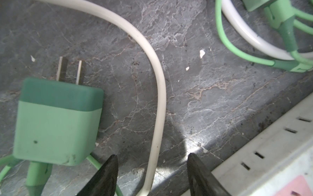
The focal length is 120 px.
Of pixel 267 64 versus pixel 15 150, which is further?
pixel 267 64

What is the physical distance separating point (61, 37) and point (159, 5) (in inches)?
3.13

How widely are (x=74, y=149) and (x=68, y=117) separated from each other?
0.018 metres

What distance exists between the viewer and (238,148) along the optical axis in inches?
4.29

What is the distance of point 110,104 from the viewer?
0.096 meters

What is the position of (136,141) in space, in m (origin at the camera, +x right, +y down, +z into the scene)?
(-0.017, 0.034, 0.101)

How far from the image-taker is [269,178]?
0.260ft

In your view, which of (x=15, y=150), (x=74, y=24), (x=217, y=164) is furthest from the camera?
(x=217, y=164)

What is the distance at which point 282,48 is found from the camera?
102mm

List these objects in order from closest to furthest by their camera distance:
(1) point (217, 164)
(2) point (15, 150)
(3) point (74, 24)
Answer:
(2) point (15, 150) → (3) point (74, 24) → (1) point (217, 164)

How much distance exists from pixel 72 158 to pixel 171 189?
0.086 metres

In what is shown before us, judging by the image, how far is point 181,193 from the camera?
0.109 metres

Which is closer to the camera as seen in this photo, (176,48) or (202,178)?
(202,178)

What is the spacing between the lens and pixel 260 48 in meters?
0.097

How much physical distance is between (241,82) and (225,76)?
0.61 inches

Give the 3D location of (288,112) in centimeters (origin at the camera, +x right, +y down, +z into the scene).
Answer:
(11.3, 1.1, 10.4)

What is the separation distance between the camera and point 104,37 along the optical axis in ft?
0.294

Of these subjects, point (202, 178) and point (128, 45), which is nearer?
point (202, 178)

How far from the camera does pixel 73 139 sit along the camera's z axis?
2.69 inches

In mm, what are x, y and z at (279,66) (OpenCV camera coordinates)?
(100, -24, 98)

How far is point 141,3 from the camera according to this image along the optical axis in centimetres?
8.9

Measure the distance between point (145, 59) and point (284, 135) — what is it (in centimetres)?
11.9

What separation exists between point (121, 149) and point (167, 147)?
0.129 feet
